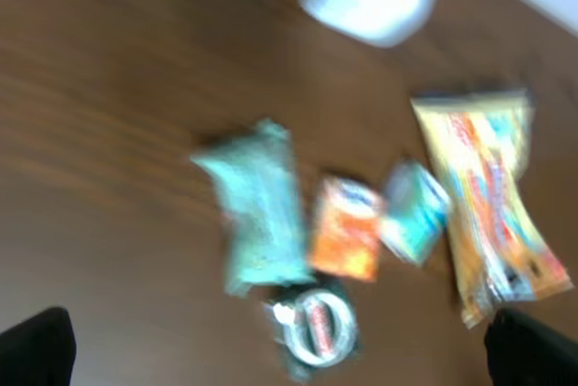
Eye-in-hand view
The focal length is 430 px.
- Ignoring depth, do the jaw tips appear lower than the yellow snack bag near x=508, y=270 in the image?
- yes
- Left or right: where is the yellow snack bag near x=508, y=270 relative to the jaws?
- right
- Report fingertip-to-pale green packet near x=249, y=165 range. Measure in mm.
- roughly 222 mm
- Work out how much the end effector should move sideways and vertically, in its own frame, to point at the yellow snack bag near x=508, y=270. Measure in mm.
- right by 215 mm, then down by 175 mm
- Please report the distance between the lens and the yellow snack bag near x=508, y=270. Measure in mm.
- roughly 393 mm
